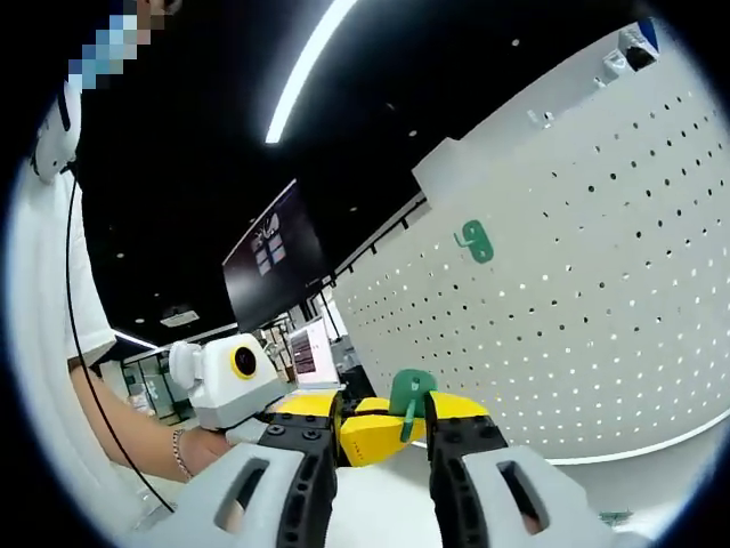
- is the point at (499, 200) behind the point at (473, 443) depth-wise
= yes
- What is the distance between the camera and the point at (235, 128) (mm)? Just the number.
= 1608
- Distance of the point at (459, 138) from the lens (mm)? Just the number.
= 2673
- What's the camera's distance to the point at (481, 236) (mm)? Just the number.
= 228
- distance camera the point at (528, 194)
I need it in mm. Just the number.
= 178
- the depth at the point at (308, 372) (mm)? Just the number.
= 838
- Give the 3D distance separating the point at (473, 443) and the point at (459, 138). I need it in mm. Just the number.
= 3401
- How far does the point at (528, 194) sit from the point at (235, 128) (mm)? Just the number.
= 2431
